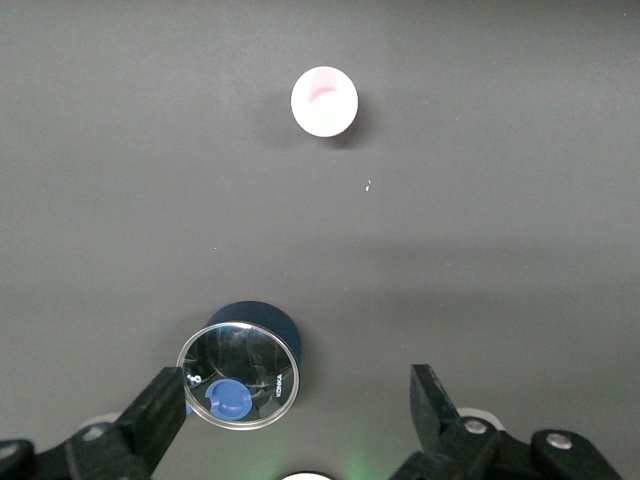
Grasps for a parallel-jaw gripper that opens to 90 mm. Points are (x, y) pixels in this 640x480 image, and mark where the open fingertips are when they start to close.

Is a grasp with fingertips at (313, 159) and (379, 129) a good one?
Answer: No

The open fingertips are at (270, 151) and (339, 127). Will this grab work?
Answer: No

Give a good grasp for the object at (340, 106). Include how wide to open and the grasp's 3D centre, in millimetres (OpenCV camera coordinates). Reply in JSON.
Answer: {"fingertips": [[291, 120], [359, 88]], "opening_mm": 90, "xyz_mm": [2, -168, 467]}

